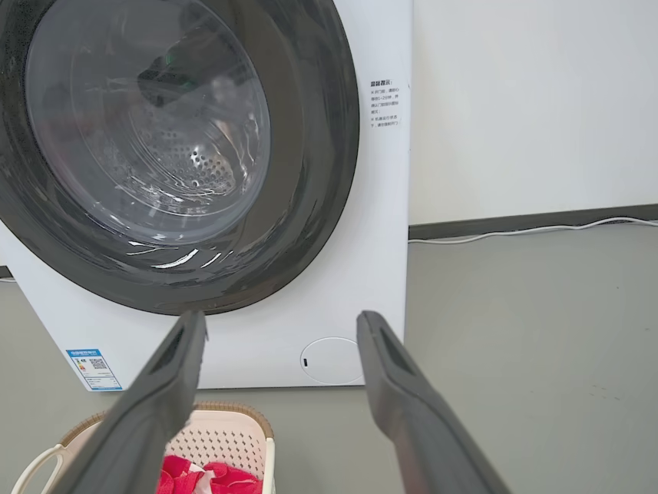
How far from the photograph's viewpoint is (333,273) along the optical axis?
613 mm

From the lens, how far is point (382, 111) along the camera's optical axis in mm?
506

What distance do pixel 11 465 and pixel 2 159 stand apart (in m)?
0.537

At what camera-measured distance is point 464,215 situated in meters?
1.177

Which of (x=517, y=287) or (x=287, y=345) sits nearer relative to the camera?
(x=287, y=345)

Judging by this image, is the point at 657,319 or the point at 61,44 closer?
the point at 61,44

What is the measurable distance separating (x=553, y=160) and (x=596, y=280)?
0.396 meters

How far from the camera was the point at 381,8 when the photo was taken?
458mm

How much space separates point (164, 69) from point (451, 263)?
769 mm

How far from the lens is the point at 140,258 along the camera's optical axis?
562 mm

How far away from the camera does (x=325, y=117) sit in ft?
1.598

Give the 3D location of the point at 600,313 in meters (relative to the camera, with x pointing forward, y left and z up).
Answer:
(0.762, -0.496, -0.125)

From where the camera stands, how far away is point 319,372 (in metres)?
0.710

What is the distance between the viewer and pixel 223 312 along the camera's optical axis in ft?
1.908

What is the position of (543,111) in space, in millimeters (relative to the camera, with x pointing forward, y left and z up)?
(1052, -521, 327)

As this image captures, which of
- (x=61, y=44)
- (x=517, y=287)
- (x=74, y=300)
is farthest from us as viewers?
(x=517, y=287)

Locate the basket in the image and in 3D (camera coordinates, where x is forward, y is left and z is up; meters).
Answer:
(230, 443), at (0.526, 0.145, -0.291)

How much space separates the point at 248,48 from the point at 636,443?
0.711 m
